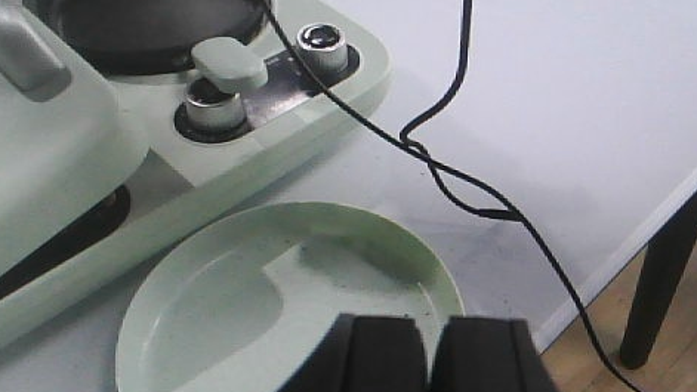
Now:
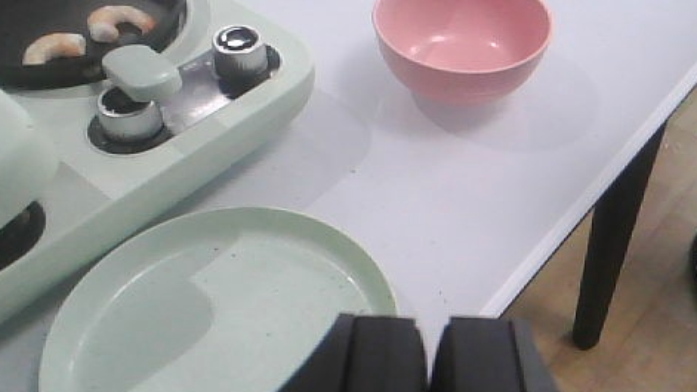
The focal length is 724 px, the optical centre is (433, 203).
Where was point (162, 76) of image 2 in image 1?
[248, 69]
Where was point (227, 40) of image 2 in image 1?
[310, 38]
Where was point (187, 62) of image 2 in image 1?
[270, 57]
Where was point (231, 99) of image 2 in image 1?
[311, 96]
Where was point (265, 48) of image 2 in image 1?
[346, 47]
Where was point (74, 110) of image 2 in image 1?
[163, 97]
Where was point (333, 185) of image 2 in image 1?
[403, 186]
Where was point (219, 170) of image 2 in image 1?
[295, 165]
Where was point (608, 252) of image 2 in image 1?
[665, 272]
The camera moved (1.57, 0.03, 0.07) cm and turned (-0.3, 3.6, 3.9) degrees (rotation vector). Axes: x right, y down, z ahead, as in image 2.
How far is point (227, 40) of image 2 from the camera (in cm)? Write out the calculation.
In image 1: (310, 38)
Lens distortion: small
With the camera's turn undone = (310, 38) rotated by (0.3, -3.6, -3.9) degrees = (251, 42)
Disparity in x = 251 − 227 = 24 px
Pixels from centre = 251 − 433 = -182 px
Depth = (focal length × move right − pixels from centre × move ahead) / disparity = (724 × 1.57 − (-182) × 0.07) / 24 = (1136.68 − (-12.74)) / 24 = 1149.42 / 24 = 47.9 cm
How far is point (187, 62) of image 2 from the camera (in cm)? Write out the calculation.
In image 1: (270, 57)
Lens distortion: small
With the camera's turn undone = (270, 57) rotated by (0.3, -3.6, -3.9) degrees = (211, 64)
Disparity in x = 211 − 187 = 24 px
Pixels from centre = 211 − 433 = -222 px
Depth = (focal length × move right − pixels from centre × move ahead) / disparity = (724 × 1.57 − (-222) × 0.07) / 24 = (1136.68 − (-15.54)) / 24 = 1152.22 / 24 = 48.0 cm
